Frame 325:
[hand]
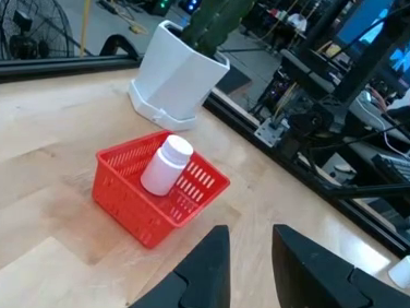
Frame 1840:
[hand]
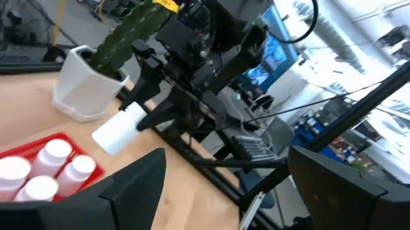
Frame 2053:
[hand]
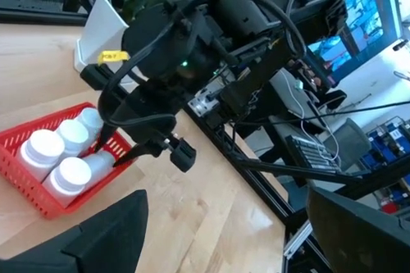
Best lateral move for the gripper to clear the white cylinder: right.
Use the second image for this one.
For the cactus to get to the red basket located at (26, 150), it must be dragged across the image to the left.
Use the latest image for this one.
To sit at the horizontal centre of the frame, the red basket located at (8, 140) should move right.
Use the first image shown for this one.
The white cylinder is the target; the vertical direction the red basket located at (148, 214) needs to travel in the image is up.
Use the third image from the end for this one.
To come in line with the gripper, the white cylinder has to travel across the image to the right.
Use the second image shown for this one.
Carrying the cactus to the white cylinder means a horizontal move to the left in the frame.
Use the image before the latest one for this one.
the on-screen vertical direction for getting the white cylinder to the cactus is up
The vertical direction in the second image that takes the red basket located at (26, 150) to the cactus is up.
